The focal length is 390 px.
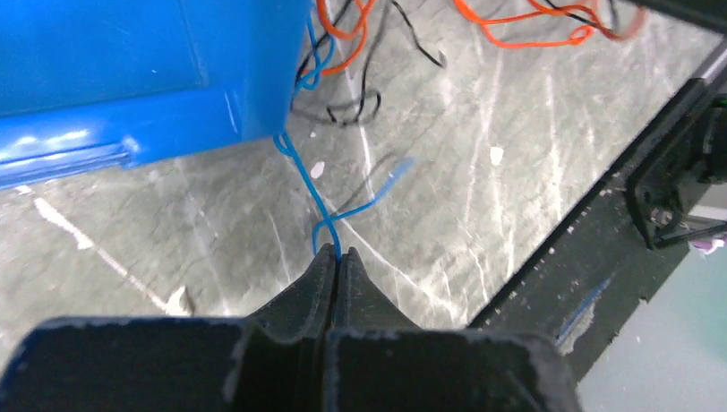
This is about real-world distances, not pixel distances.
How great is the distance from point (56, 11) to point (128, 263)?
0.287 feet

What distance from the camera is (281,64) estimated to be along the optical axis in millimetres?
81

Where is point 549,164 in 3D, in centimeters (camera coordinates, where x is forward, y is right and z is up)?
(24.0, 11.5, 2.6)

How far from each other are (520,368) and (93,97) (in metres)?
0.150

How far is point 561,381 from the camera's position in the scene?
31mm

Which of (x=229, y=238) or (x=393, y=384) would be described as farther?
(x=229, y=238)

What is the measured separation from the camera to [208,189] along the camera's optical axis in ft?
0.502

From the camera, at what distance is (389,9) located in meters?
0.174

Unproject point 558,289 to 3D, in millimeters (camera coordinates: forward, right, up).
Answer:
(264, 133, -57)

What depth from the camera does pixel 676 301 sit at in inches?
13.33

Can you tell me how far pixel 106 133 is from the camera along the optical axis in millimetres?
89

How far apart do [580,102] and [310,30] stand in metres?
0.179

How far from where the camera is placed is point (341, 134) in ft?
0.574

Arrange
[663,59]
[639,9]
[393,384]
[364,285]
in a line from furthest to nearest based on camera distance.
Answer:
[663,59] → [639,9] → [364,285] → [393,384]

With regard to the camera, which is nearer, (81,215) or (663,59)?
(81,215)

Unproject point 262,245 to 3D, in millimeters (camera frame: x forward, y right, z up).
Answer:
(167, -44, -17)

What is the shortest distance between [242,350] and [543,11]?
0.805ft

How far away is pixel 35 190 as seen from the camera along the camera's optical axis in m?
0.128

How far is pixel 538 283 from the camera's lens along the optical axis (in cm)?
25.4

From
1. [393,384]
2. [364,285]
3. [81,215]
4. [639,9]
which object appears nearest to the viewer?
[393,384]

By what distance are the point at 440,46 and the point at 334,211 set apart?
97 mm

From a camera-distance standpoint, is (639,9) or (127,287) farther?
(639,9)

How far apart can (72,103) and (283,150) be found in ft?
0.243
